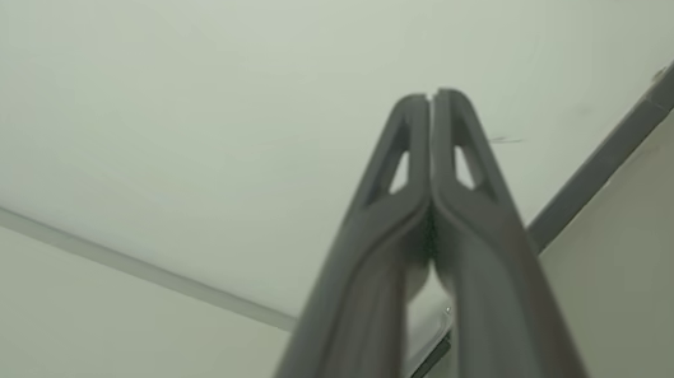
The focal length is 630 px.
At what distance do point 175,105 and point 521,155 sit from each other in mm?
483

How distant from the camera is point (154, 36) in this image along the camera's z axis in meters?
0.803

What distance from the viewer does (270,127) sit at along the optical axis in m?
0.876

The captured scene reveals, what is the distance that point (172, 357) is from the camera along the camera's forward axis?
41.02 inches

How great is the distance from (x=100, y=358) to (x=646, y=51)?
0.901 m

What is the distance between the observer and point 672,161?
0.775m

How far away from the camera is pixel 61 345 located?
0.995 m

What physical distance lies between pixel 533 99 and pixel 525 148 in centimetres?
7.6

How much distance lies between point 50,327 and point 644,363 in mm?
829

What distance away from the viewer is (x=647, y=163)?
0.814 m

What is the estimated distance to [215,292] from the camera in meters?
1.089

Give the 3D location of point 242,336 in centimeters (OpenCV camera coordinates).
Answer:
(-15.6, 24.7, 110.9)

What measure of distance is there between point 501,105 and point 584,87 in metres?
0.115

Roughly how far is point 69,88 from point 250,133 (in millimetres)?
239

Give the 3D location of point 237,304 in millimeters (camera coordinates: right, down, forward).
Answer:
(-165, 194, 1113)

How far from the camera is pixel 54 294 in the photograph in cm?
99.9

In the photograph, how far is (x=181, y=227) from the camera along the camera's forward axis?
3.256ft

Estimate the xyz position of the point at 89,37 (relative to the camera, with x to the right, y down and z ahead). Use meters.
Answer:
(-0.307, -0.192, 0.810)
